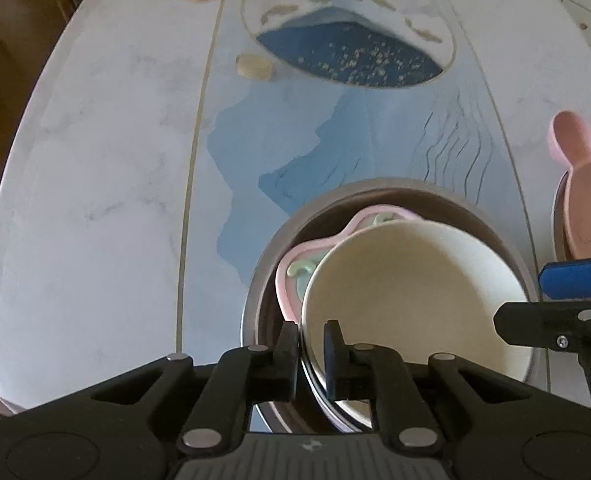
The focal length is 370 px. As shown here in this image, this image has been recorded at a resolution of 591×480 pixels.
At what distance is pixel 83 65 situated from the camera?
0.30 m

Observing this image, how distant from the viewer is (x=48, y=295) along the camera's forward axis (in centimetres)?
23.0

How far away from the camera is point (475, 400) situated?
0.07 m

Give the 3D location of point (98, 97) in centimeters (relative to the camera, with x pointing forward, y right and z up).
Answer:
(28.8, -18.4, 13.2)

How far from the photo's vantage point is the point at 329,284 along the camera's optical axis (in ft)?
0.53

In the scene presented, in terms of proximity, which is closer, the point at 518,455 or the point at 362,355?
the point at 518,455

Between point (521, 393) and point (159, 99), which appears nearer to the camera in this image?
point (521, 393)

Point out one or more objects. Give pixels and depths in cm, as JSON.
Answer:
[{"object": "cream bowl", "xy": [407, 287], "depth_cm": 17.6}, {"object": "pink dish", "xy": [294, 258], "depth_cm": 19.9}, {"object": "large grey-brown bowl", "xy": [393, 191], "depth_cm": 21.9}, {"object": "long table", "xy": [93, 159], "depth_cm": 26.7}]

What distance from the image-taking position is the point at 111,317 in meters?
0.23

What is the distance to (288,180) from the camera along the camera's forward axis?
0.28 metres

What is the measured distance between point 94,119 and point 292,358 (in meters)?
0.29

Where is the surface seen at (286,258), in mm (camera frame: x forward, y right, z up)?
(199, -5, -10)

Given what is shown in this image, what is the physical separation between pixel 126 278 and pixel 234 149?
12.8 cm

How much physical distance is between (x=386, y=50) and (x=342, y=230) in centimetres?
23.1

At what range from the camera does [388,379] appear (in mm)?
83

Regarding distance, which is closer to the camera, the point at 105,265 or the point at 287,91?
the point at 105,265

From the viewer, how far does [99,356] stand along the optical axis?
22.1 cm

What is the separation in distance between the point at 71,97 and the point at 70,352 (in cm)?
23.3
